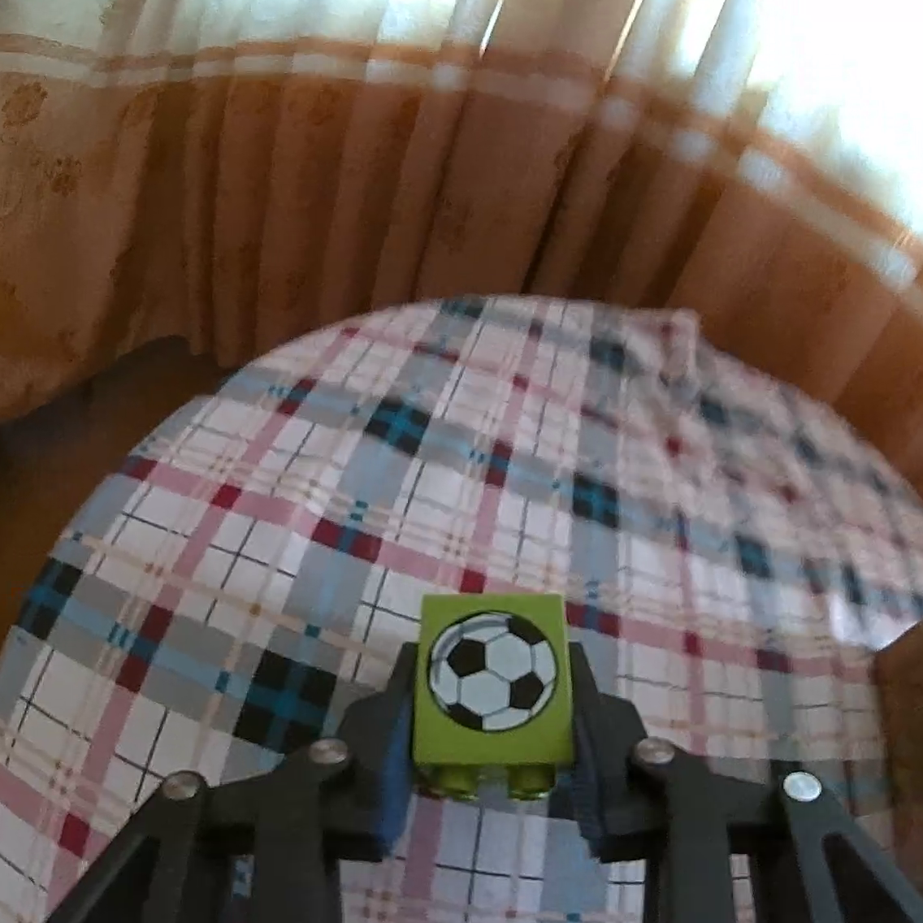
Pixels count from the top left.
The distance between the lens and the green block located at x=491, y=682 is ten centimetres.
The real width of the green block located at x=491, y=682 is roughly three centimetres.
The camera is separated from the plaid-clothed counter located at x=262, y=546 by thirteen centimetres.
